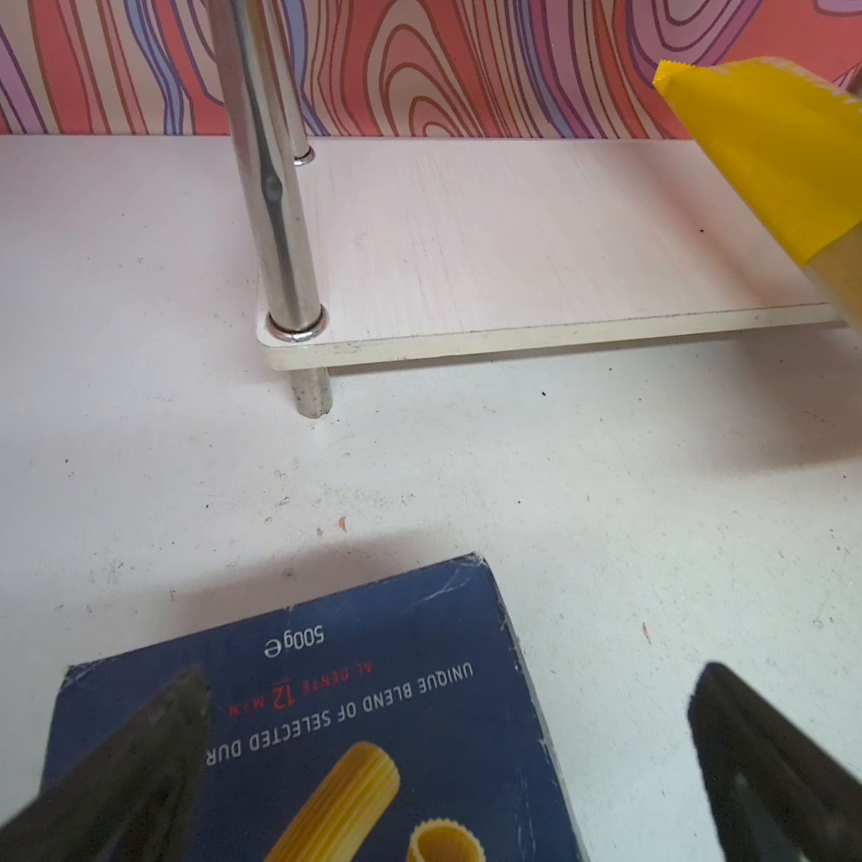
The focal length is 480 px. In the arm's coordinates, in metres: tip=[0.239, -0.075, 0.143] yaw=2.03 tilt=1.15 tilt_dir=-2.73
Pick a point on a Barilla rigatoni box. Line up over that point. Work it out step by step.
Barilla rigatoni box: at (380, 749)
Spot straight below the gripper: (421, 750)
Error right in the picture ≈ -0.013 m
Error up in the picture ≈ -0.001 m
Picture right, in the arm's axes = (cos(yaw), sin(yaw)) = (cos(2.03), sin(2.03)) = (-0.443, 0.896)
Picture up, in the arm's axes = (-sin(yaw), cos(yaw)) = (-0.896, -0.443)
Move = error right · picture right + error up · picture up = -0.013 · (-0.443, 0.896) + (-0.001) · (-0.896, -0.443) = (0.007, -0.011) m
Target = tip + move = (0.239, -0.075) + (0.007, -0.011) = (0.246, -0.086) m
Distance to move = √(0.007² + (-0.011)²) = 0.013 m
Lined up already (within 0.02 m)? 0.013 < 0.02, so yes
